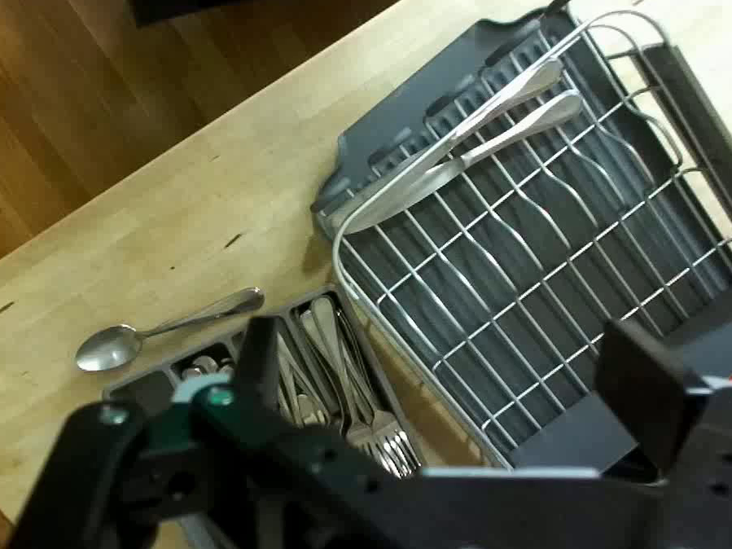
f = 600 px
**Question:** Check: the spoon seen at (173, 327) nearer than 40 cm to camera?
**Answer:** No.

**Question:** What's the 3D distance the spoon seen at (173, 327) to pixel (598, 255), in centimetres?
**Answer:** 42.8 cm.

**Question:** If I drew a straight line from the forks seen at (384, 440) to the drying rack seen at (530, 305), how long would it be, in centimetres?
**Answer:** 19.8 cm.

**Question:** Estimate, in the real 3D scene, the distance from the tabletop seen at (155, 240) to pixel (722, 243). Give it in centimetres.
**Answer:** 55.2 cm.

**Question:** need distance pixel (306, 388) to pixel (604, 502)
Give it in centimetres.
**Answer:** 53.7 cm.

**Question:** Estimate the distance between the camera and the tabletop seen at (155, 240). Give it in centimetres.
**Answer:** 57.7 cm.

